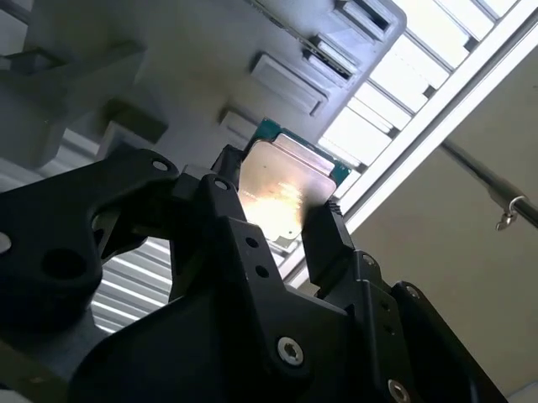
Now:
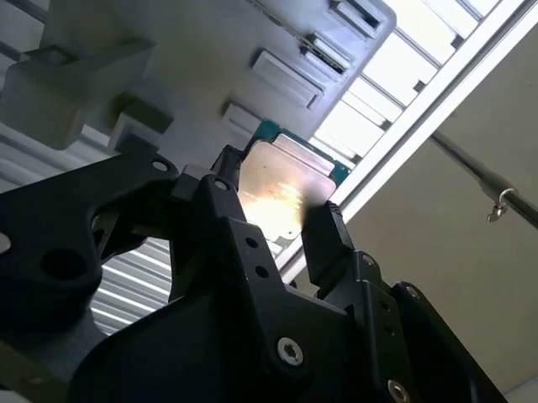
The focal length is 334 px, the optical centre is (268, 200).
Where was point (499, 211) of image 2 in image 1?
[509, 220]
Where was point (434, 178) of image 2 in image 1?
[436, 180]
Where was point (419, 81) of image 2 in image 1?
[430, 86]
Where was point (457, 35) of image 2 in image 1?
[471, 37]
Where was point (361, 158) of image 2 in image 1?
[367, 166]
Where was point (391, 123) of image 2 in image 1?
[399, 131]
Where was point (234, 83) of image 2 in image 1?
[233, 88]
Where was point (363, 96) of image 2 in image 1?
[370, 103]
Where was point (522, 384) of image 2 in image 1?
[524, 386]
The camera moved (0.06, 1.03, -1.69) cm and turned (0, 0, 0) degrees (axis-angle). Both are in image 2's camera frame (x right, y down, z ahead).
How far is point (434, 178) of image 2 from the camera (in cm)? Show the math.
Match in image 1: (436, 180)
Lens distortion: small
Corrected for the turn = (436, 180) rotated by (0, 0, 0) degrees = (436, 180)
Parallax in x = 436 - 434 = 2 px, too small to triangulate
Depth ~ 126.0 cm
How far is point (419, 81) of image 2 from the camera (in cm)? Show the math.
Match in image 1: (430, 86)
Lens distortion: small
Corrected for the turn = (430, 86) rotated by (0, 0, 0) degrees = (430, 86)
Parallax in x = 430 - 419 = 11 px
Pixels from centre = 430 - 268 = 162 px
Depth = (focal length * move right - pixels from centre * move ahead) / parallax = (334 * 0.06 - 162 * (-1.69)) / 11 = (20.04 - (-273.78)) / 11 = 293.82 / 11 = 26.7 cm
